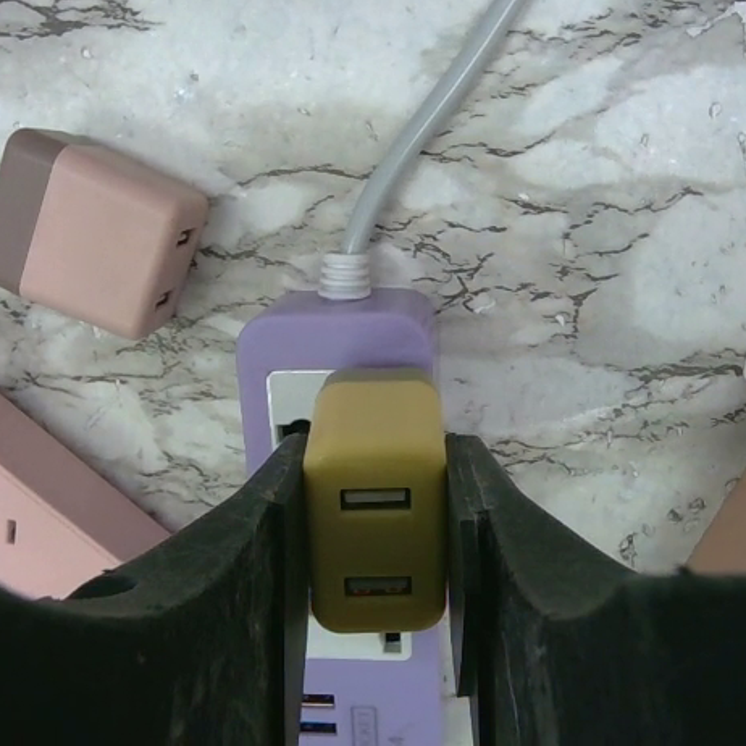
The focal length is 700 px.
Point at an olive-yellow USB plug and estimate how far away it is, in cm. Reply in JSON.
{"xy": [375, 440], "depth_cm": 12.5}
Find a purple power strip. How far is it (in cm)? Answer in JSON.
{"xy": [314, 335], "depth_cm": 16.7}
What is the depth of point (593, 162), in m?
0.184
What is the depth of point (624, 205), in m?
0.186
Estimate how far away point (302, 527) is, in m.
0.105
